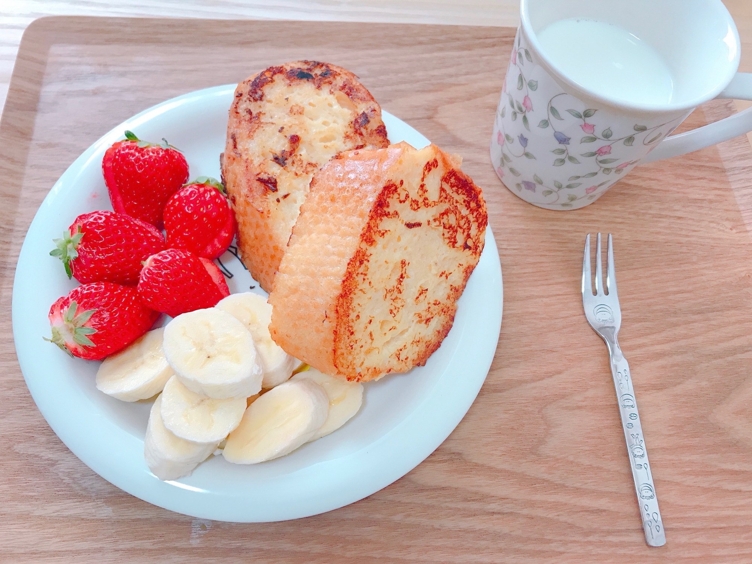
Q: Work out how long the sliced banana at column 278, row 422 is. In centimeters, please. Answer in JSON.
A: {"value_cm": 4.8}
Q: Does the width of the breakfast plate of food at column 257, row 297 exceed 30 cm? Answer in JSON.
A: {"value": false}
Q: How wide does the hand have to open to take the strawberry at column 106, row 246 (centimeters)? Answer in JSON.
A: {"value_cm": 3.0}
Q: Judging by the image, how wide do you think the golden brown bread at column 377, row 260 is (centimeters)? Answer in JSON.
A: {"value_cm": 7.1}
Q: Let's figure out how wide the white plate at column 216, row 479 is. In centimeters, please. Answer in JSON.
A: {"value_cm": 19.5}
